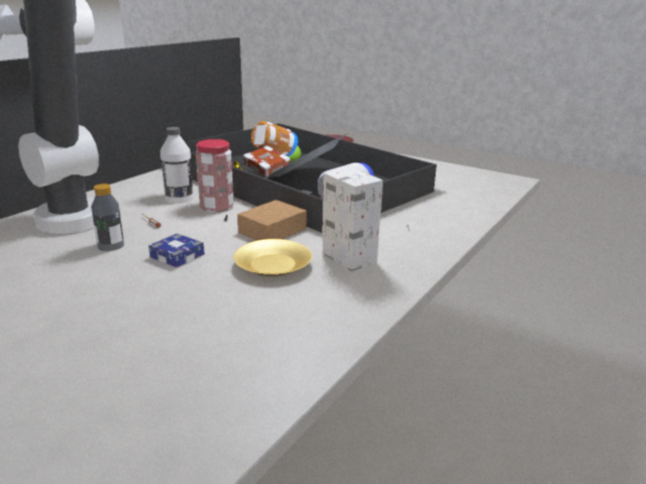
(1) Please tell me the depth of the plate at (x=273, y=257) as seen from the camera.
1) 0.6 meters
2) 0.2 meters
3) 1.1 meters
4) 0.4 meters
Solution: 3
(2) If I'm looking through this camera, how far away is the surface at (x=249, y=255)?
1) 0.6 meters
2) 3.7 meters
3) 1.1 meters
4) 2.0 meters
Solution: 3
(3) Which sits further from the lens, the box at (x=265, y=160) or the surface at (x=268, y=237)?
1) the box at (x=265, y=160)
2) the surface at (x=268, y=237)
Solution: 1
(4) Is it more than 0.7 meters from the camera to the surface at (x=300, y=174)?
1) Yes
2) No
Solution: 1
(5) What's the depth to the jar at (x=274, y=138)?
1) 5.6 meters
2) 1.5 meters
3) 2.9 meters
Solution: 2
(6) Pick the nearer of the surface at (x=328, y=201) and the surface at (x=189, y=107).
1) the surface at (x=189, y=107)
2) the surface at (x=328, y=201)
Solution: 2
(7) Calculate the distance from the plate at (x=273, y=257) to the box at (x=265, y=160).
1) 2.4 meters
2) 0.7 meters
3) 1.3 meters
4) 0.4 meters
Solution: 4
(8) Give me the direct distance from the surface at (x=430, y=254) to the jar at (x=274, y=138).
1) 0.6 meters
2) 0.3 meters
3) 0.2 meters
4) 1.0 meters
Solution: 1
